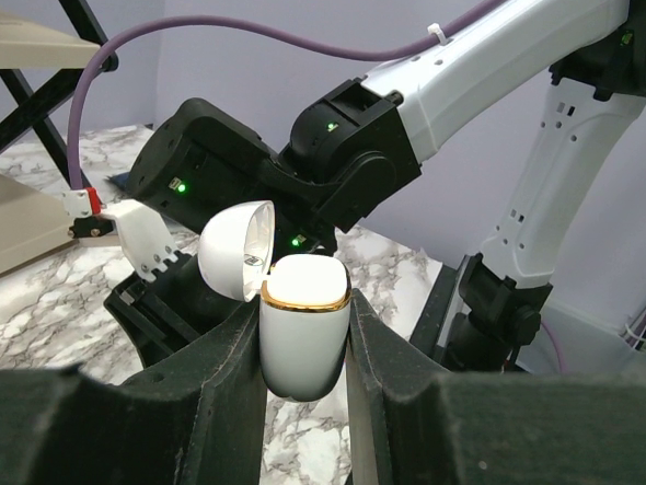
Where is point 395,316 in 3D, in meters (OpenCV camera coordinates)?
(0.099, 0.101, 0.583)

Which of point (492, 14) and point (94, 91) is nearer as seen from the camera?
point (492, 14)

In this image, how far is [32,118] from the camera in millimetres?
521

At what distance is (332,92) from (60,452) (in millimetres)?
292

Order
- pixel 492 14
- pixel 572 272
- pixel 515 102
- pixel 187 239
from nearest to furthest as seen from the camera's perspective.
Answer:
pixel 492 14, pixel 187 239, pixel 515 102, pixel 572 272

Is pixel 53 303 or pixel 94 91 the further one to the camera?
pixel 94 91

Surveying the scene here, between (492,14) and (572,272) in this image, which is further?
(572,272)

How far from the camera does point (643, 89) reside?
31.4 cm

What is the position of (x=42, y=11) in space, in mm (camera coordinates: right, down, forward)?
(-447, -368, 681)

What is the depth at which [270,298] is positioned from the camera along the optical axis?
10.5cm

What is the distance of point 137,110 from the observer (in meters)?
0.93

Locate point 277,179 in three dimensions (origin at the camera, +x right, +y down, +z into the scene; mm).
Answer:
(-26, -37, 251)

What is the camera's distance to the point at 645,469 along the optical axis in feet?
0.10

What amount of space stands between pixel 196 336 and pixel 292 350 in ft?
0.70

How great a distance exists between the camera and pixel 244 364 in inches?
3.50

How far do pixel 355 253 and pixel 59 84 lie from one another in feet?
1.51

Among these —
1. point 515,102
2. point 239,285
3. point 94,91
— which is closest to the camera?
point 239,285

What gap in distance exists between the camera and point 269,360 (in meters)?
0.11

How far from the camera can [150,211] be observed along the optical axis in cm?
32.1

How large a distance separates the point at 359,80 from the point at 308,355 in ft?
0.78

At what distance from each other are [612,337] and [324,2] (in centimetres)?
74.4

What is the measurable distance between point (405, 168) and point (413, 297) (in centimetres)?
39.3

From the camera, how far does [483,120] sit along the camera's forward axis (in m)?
0.70
